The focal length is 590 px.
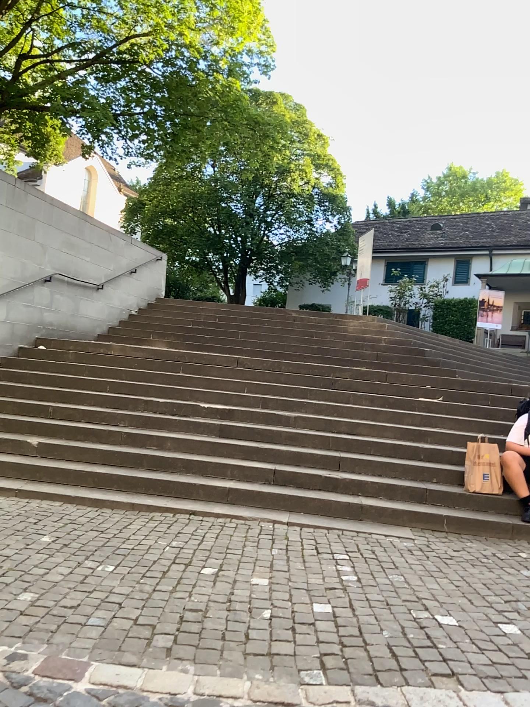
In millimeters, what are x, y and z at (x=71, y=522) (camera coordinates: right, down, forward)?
(-1424, 1304, 4344)

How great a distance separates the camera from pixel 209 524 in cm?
457

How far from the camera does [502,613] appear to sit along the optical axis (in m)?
3.29

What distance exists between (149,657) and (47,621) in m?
0.59

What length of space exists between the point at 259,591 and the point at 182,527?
1.25 m

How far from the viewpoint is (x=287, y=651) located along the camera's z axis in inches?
106

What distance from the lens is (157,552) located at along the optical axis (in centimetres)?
385

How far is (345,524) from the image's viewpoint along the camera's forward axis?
4797 millimetres

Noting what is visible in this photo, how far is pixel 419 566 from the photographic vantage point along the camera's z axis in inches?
155

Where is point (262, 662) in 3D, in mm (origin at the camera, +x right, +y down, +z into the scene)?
(-8, 1403, 2596)

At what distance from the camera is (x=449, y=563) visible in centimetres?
405

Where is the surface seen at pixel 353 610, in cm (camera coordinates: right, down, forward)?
(48, 143, 318)

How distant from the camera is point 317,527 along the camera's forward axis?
468cm

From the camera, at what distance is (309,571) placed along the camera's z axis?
369 cm
